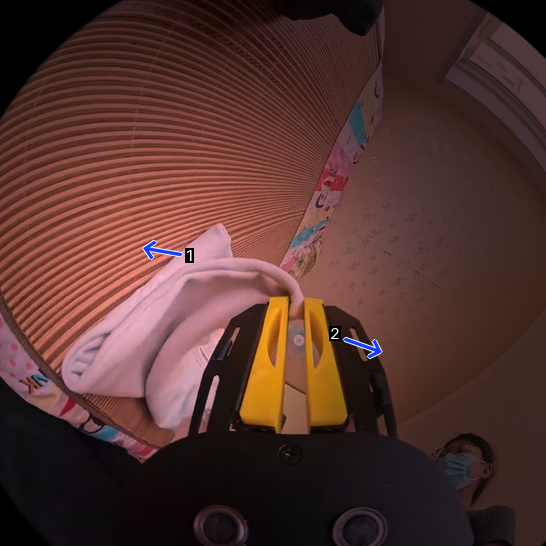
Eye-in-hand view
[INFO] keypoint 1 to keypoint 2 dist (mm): 2166
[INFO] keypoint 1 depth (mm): 207
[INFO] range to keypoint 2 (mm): 1748
